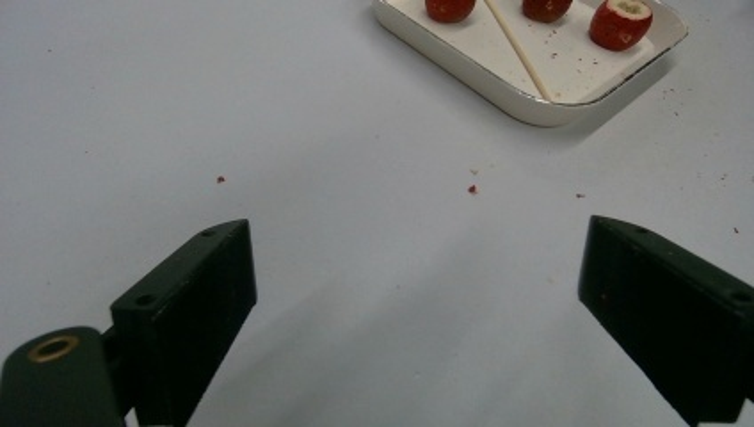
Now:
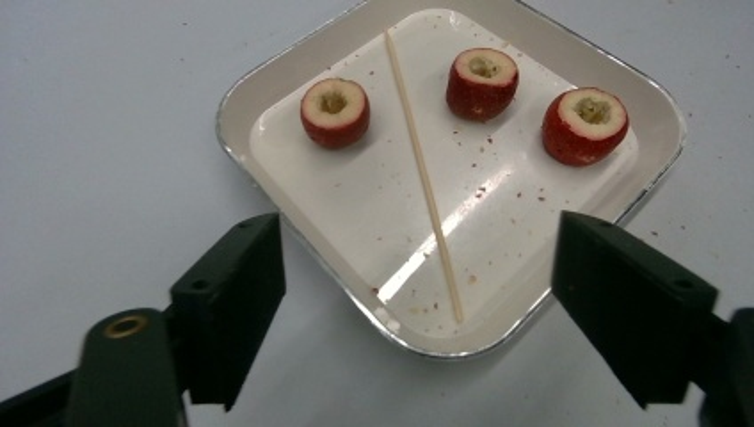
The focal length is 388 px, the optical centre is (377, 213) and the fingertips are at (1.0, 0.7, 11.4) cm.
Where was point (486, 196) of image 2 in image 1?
[558, 57]
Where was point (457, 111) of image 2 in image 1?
[532, 9]
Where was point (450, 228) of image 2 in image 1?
[536, 66]
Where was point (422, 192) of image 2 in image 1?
[513, 49]
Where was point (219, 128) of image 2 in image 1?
out of view
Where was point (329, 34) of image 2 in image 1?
out of view
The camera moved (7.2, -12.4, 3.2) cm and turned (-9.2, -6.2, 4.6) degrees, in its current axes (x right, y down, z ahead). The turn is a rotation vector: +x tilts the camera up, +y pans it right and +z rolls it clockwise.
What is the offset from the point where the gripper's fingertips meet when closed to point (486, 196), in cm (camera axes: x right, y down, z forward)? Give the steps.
Same point in image 1: (558, 57)
Lens distortion: small
Corrected for the turn = (558, 57) rotated by (9.2, 6.2, -4.6) degrees = (613, -52)
Parallax in y = -52 - 196 = -248 px
Pixels from centre = -52 - 213 = -265 px
Depth = (focal length · move down - pixels from centre · move ahead) / parallax = (388 · (-12.4) - (-265) · 3.2) / (-248) = (-4811.2 - (-848)) / (-248) = -3963.2 / (-248) = 16.0 cm
Right of the camera = (x - centre x) · depth / focal length = (486 - 377) · 16.0 / 388 = 4.5 cm
Down from the camera = (y - centre y) · depth / focal length = (196 - 213) · 16.0 / 388 = -0.7 cm
From the fingertips = (right, down, depth) - fingertips = (4.5, -0.7, 16.0) - (1.0, 0.7, 11.4) = (3.5, -1.4, 4.6) cm
Between the fingers? no
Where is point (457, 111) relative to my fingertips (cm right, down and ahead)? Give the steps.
Same point in image 1: (532, 9)
Lens distortion: small
Corrected for the turn = (532, 9) rotated by (9.2, 6.2, -4.6) degrees = (582, -109)
Parallax in y = -109 - 111 = -220 px
Pixels from centre = -109 - 213 = -322 px
Depth = (focal length · move down - pixels from centre · move ahead) / parallax = (388 · (-12.4) - (-322) · 3.2) / (-220) = (-4811.2 - (-1030.4)) / (-220) = -3780.8 / (-220) = 17.2 cm
Right of the camera = (x - centre x) · depth / focal length = (457 - 377) · 17.2 / 388 = 3.5 cm
Down from the camera = (y - centre y) · depth / focal length = (111 - 213) · 17.2 / 388 = -4.5 cm
From the fingertips = (right, down, depth) - fingertips = (3.5, -4.5, 17.2) - (1.0, 0.7, 11.4) = (2.5, -5.2, 5.8) cm
Between the fingers? no
